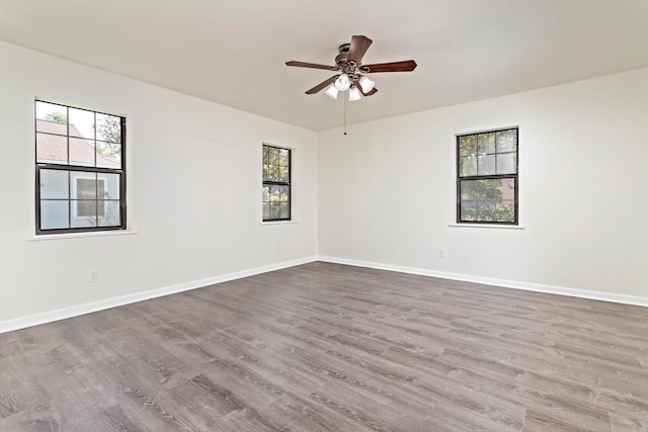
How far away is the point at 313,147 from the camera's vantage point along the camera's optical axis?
254 inches

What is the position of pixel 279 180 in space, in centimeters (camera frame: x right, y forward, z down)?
(-82, 591, -66)

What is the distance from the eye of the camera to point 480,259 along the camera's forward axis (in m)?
4.64

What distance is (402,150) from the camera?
5.34 m

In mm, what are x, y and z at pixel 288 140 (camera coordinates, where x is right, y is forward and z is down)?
(-665, 5852, -1405)

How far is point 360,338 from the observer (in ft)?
9.00

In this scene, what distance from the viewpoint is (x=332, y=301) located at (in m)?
3.79

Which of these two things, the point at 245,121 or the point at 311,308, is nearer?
the point at 311,308

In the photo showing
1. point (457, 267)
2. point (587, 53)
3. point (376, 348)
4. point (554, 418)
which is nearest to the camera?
point (554, 418)

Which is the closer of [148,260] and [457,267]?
[148,260]

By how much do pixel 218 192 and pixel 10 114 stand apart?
2.30 meters

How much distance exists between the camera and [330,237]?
251 inches

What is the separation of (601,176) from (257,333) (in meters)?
4.31

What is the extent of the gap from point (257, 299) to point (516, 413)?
282 centimetres

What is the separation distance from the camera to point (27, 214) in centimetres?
306

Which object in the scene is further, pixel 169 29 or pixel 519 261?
pixel 519 261

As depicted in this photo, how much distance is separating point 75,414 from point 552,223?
501 cm

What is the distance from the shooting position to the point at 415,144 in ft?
17.0

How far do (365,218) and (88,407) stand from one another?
15.4 feet

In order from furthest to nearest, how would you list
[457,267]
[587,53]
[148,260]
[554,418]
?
[457,267] → [148,260] → [587,53] → [554,418]

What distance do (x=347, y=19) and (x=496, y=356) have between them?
9.42 feet

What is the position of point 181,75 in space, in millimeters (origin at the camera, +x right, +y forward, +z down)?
(-1638, 3641, -1620)

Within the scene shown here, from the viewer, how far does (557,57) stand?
321 centimetres
